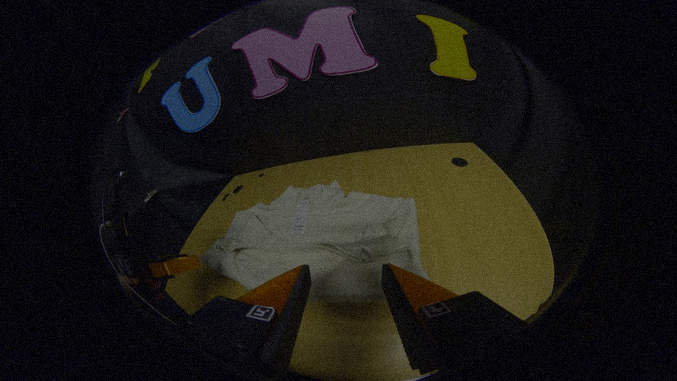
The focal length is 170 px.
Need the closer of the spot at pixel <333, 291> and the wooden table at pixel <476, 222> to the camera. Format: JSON {"result": "spot at pixel <333, 291>"}
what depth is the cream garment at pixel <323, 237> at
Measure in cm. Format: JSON {"result_cm": 35.3}
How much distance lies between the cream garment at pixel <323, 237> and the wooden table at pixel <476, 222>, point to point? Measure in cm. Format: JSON {"result_cm": 34.4}
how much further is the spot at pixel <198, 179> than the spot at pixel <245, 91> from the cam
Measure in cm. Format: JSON {"result_cm": 26.5}
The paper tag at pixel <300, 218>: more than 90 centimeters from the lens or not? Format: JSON {"result": false}
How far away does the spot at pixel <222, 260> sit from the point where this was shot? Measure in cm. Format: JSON {"result_cm": 31.4}
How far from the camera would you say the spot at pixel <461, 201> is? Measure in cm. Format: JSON {"result_cm": 33.7}
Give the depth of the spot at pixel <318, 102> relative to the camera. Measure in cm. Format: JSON {"result_cm": 43.4}
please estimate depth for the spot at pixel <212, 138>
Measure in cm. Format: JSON {"result_cm": 49.3}
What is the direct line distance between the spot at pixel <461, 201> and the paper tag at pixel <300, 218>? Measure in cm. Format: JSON {"result_cm": 40.0}
